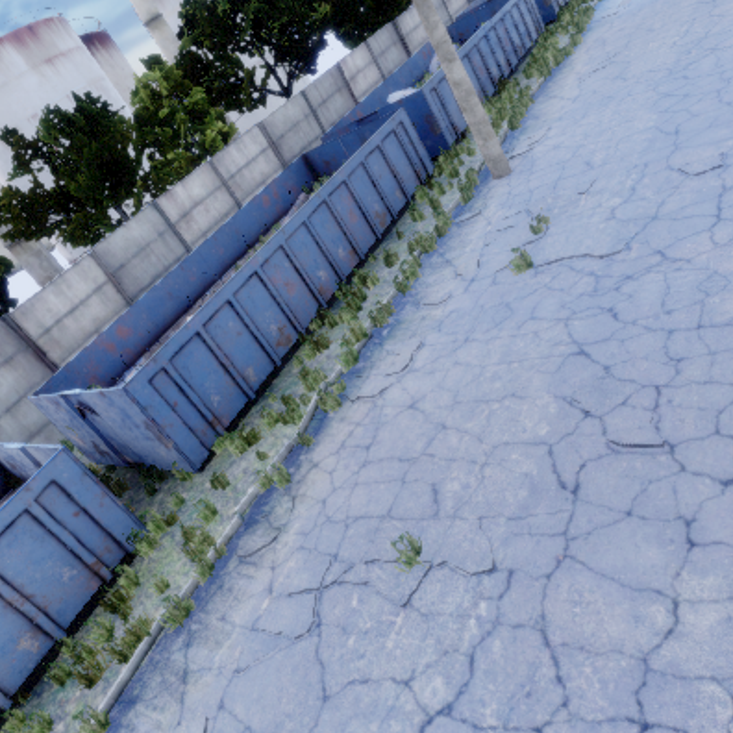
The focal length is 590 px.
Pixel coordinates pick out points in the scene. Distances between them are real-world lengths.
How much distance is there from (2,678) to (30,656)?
0.40m

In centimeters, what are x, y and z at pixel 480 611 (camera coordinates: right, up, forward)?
(111, -241, 624)

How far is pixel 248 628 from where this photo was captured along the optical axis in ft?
25.0

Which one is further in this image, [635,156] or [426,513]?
[635,156]

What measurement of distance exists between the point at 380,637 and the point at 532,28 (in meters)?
25.6

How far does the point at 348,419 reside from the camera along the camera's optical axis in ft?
33.0

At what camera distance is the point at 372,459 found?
8913 mm

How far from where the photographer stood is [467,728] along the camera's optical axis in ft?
18.0

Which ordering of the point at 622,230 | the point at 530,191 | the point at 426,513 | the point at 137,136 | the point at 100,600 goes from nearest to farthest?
the point at 426,513 < the point at 100,600 < the point at 622,230 < the point at 530,191 < the point at 137,136

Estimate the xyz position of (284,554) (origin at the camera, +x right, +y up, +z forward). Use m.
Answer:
(-1.15, -2.53, 8.33)

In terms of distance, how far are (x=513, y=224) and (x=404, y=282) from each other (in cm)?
259

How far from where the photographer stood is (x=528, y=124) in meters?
17.1

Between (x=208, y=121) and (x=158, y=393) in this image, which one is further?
(x=208, y=121)

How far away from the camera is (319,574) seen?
766 centimetres

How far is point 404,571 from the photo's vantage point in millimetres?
6939

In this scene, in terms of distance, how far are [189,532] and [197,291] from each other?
8.18m

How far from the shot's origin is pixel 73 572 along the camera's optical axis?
920cm

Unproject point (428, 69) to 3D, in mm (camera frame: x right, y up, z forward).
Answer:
(2775, 13524, 25907)

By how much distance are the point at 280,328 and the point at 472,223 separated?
5.12 m

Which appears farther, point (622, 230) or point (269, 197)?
point (269, 197)

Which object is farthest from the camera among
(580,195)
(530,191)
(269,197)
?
(269,197)

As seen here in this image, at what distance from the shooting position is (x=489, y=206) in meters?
14.0

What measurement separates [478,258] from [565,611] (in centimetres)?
783
